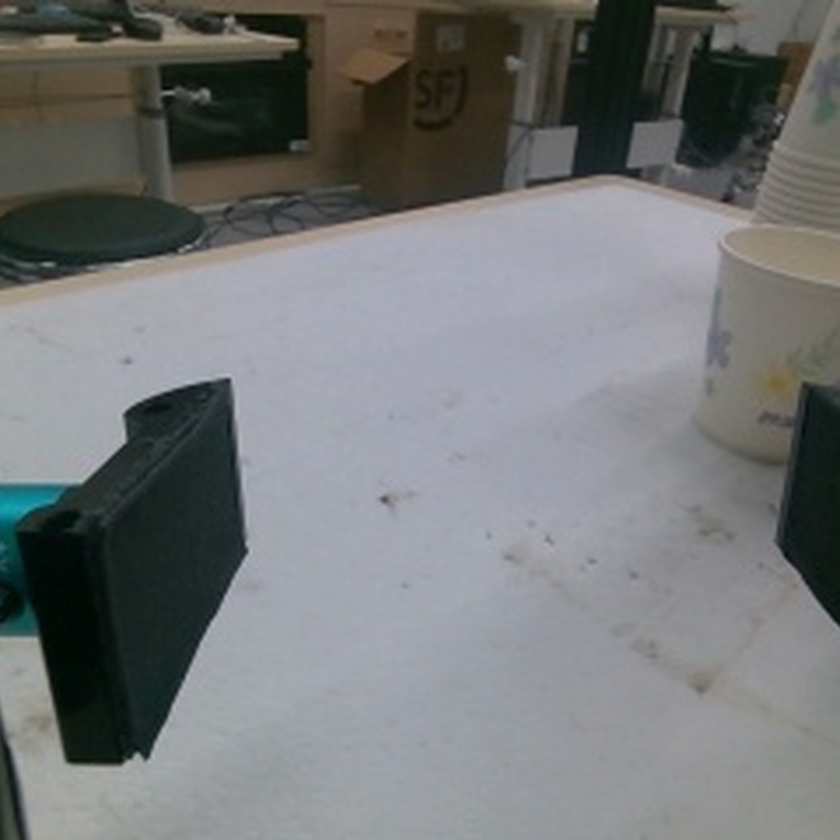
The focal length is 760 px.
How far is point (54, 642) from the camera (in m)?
0.067
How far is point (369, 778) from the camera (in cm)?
17.9
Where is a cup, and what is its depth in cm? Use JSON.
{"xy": [813, 285], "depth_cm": 26.7}
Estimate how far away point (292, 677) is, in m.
0.203
